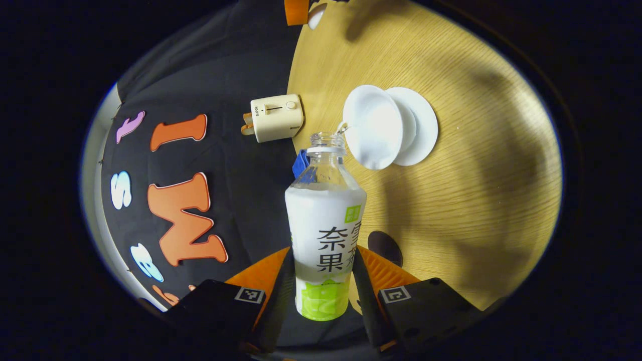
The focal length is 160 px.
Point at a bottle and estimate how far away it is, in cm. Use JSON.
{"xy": [324, 194], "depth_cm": 9.6}
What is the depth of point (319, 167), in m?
0.112
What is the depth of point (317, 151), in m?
0.111
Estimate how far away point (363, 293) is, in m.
0.077
